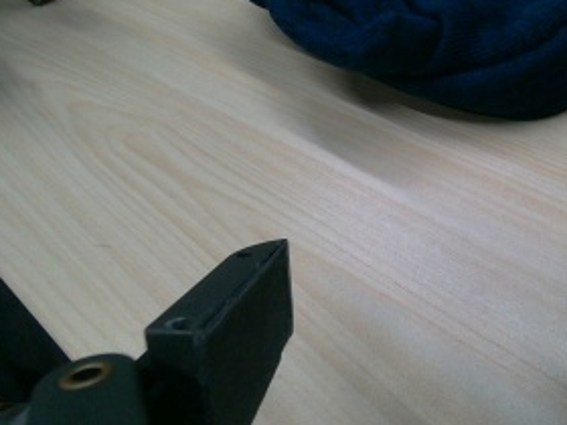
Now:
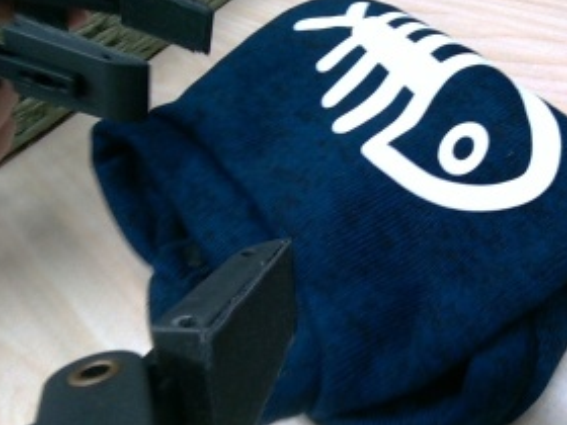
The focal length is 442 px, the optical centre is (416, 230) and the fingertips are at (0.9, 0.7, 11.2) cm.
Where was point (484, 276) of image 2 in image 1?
out of view
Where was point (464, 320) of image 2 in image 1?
[553, 3]
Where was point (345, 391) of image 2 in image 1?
[459, 50]
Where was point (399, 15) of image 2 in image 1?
out of view
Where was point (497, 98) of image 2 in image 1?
out of view
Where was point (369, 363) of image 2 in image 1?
[476, 34]
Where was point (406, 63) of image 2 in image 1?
out of view
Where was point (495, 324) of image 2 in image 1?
out of view
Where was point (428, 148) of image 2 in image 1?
out of view
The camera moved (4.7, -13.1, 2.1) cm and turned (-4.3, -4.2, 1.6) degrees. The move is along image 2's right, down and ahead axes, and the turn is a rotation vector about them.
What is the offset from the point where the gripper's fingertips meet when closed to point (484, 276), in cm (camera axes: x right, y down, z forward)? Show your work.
Same point in image 1: out of view, so can't triangulate
Depth ≈ 14.3 cm
Right of the camera = (x - centre x) × depth / focal length = (484 - 416) × 14.3 / 442 = 2.2 cm
Down from the camera = (y - centre y) × depth / focal length = (276 - 230) × 14.3 / 442 = 1.5 cm
Offset = (right, down, depth) - fingertips = (2.2, 1.5, 14.3) - (0.9, 0.7, 11.2) = (1.3, 0.8, 3.1) cm
If I closed now, would that point be between the fingertips? no
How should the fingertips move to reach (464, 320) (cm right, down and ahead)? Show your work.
Same point in image 1: (553, 3)
Lens distortion: small
Corrected for the turn = (553, 3) rotated by (4.3, 4.2, -1.6) degrees = (589, -52)
Shift in y = -52 - 320 = -372 px
Pixels from centre = -52 - 230 = -282 px
Depth = (focal length × move down - pixels from centre × move ahead) / shift = (442 × (-13.1) - (-282) × 2.1) / (-372) = (-5790.2 - (-592.2)) / (-372) = -5198 / (-372) = 14.0 cm
Right of the camera = (x - centre x) × depth / focal length = (464 - 416) × 14.0 / 442 = 1.5 cm
Down from the camera = (y - centre y) × depth / focal length = (320 - 230) × 14.0 / 442 = 2.9 cm
Offset = (right, down, depth) - fingertips = (1.5, 2.9, 14.0) - (0.9, 0.7, 11.2) = (0.6, 2.2, 2.8) cm
If I closed now, would that point be between the fingertips? no
